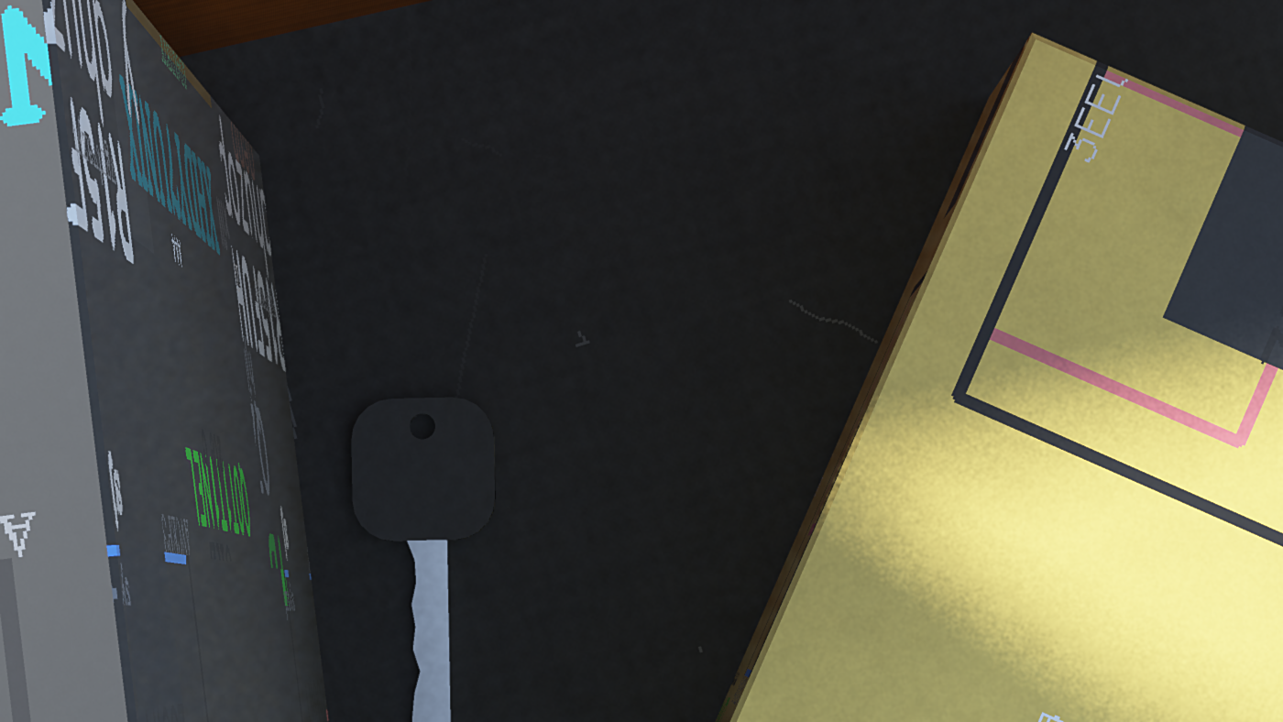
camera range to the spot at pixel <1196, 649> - 51.6 centimeters
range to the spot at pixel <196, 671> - 41.8 centimeters
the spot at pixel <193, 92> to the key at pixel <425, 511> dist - 10.5 centimeters
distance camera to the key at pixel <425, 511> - 58.0 centimeters
